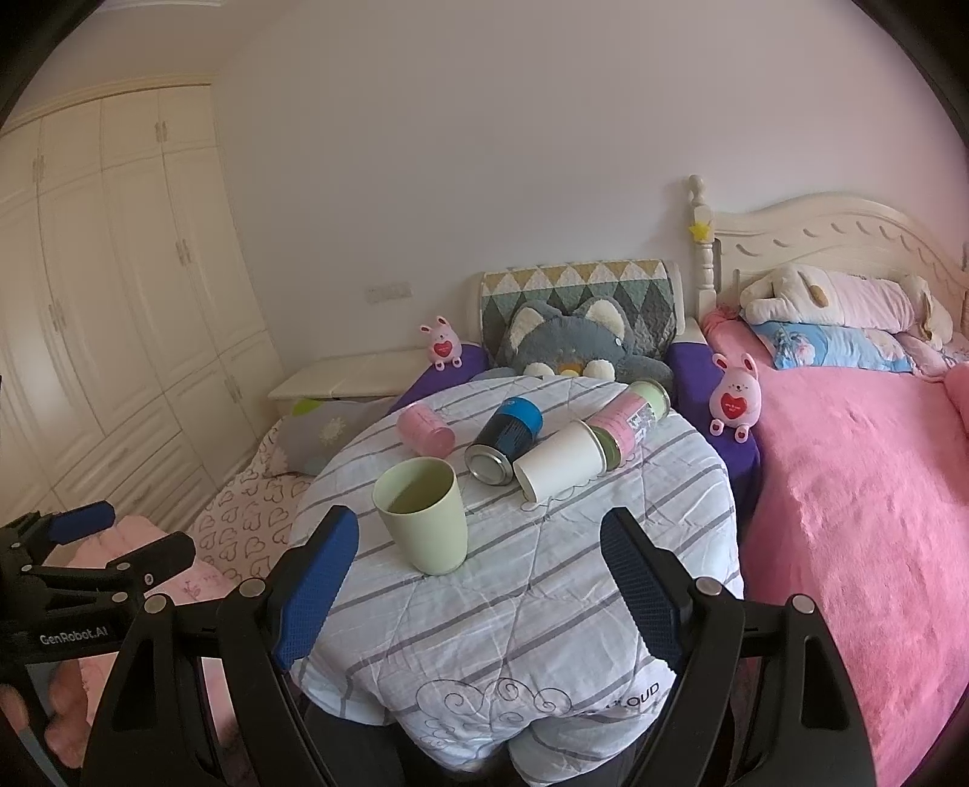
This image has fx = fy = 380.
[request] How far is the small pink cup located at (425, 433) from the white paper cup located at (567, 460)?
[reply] The distance is about 20.1 centimetres.
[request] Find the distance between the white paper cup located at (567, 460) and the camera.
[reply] The camera is 39.8 centimetres from the white paper cup located at (567, 460).
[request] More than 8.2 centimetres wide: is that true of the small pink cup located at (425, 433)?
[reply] no
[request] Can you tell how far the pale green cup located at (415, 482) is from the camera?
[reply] The pale green cup located at (415, 482) sits about 36.7 centimetres away.
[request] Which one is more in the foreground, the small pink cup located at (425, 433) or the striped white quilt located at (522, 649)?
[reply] The striped white quilt is the nearer one.
